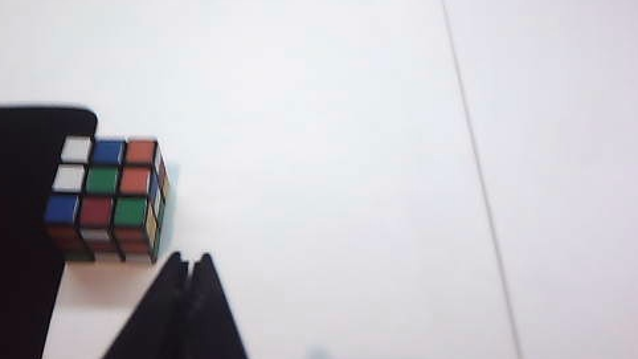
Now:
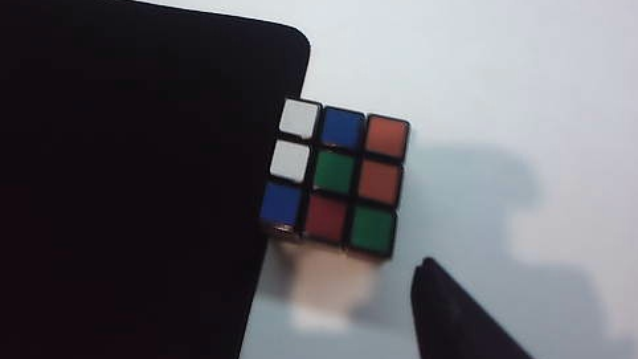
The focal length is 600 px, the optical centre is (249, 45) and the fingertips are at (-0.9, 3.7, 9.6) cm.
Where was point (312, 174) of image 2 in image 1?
[85, 185]
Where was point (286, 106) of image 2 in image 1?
[66, 142]
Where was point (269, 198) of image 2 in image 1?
[51, 207]
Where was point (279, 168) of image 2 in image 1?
[60, 184]
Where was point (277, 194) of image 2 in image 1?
[57, 203]
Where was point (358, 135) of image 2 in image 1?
[120, 154]
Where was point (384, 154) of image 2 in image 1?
[139, 162]
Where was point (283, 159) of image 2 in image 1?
[64, 177]
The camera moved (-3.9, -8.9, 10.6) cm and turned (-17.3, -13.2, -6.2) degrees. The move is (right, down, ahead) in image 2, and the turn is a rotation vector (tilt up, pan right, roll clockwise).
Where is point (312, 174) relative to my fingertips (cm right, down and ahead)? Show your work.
Same point in image 1: (85, 185)
Lens distortion: small
With the camera's turn undone = (85, 185) rotated by (17.3, 13.2, 6.2) degrees = (226, -11)
Parallax in y = -11 - 174 = -185 px
Pixels from centre = -11 - 45 = -56 px
Depth = (focal length * move down - pixels from centre * move ahead) / parallax = (600 * (-8.9) - (-56) * 10.6) / (-185) = (-5340 - (-593.6)) / (-185) = -4746.4 / (-185) = 25.7 cm
Right of the camera = (x - centre x) * depth / focal length = (312 - 249) * 25.7 / 600 = 2.7 cm
Down from the camera = (y - centre y) * depth / focal length = (174 - 45) * 25.7 / 600 = 5.5 cm
From the fingertips = (right, down, depth) - fingertips = (2.7, 5.5, 25.7) - (-0.9, 3.7, 9.6) = (3.6, 1.8, 16.1) cm
Would the fingertips close on that exact spot? no
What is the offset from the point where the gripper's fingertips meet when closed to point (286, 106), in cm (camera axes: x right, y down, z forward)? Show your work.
Same point in image 1: (66, 142)
Lens distortion: small
With the camera's turn undone = (66, 142) rotated by (17.3, 13.2, 6.2) degrees = (211, -53)
Parallax in y = -53 - 106 = -159 px
Pixels from centre = -53 - 45 = -98 px
Depth = (focal length * move down - pixels from centre * move ahead) / parallax = (600 * (-8.9) - (-98) * 10.6) / (-159) = (-5340 - (-1038.8)) / (-159) = -4301.2 / (-159) = 27.1 cm
Right of the camera = (x - centre x) * depth / focal length = (286 - 249) * 27.1 / 600 = 1.7 cm
Down from the camera = (y - centre y) * depth / focal length = (106 - 45) * 27.1 / 600 = 2.8 cm
From the fingertips = (right, down, depth) - fingertips = (1.7, 2.8, 27.1) - (-0.9, 3.7, 9.6) = (2.6, -0.9, 17.5) cm
Would the fingertips close on that exact spot? no
